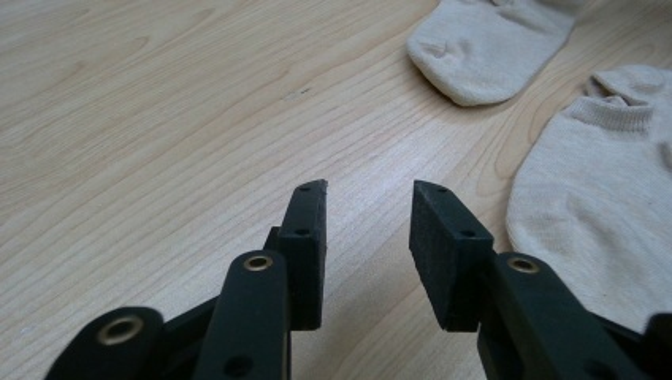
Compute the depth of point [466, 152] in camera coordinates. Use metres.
The depth is 0.170m.
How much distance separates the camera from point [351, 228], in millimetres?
Depth: 149mm.
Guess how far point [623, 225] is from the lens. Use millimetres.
Roughly 143mm.
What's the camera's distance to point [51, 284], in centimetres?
Roughly 13.9cm.
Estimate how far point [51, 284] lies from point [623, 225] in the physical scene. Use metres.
The distance is about 0.237m.
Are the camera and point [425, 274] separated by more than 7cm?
Yes
